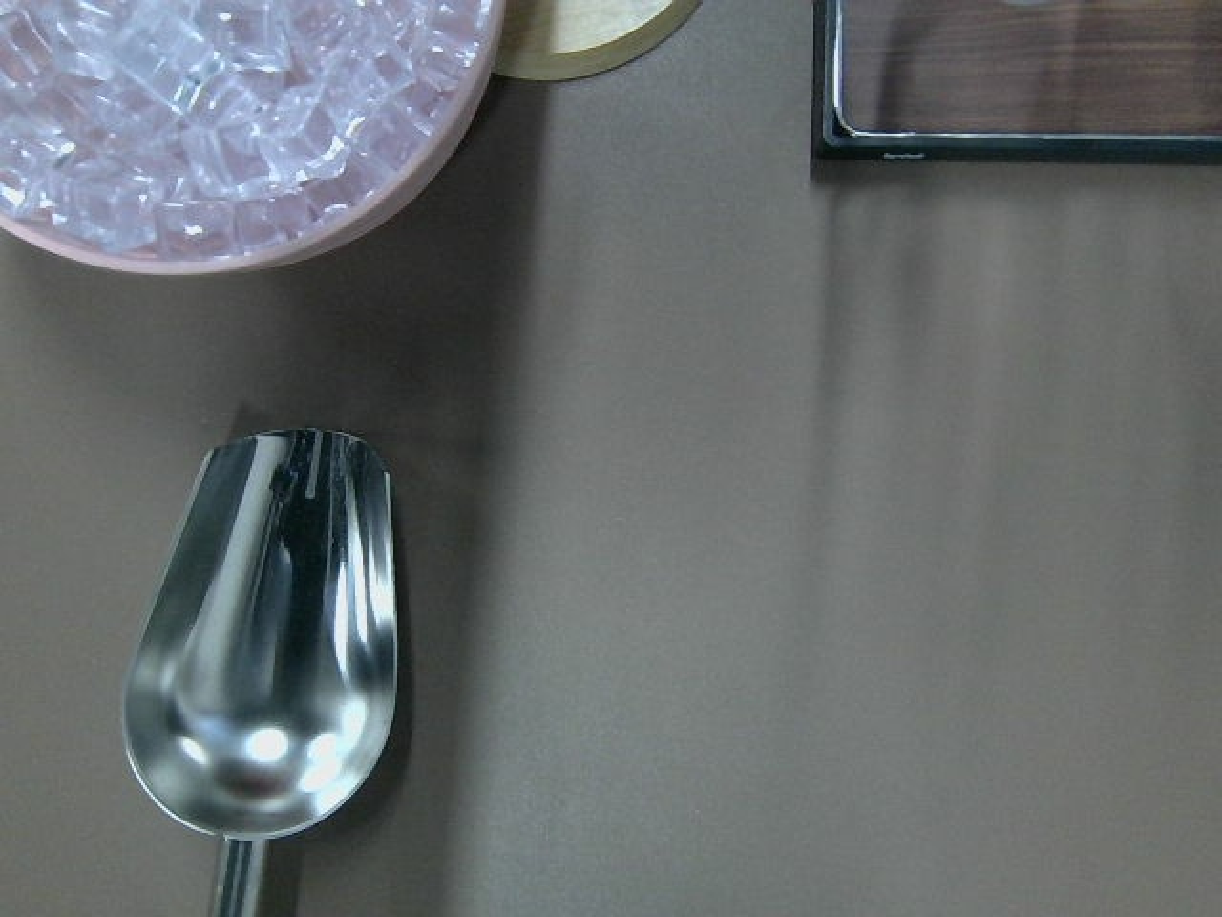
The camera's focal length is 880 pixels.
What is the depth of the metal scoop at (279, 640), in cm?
31.3
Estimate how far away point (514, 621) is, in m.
0.356
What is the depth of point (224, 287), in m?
0.353
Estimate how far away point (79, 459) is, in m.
0.354
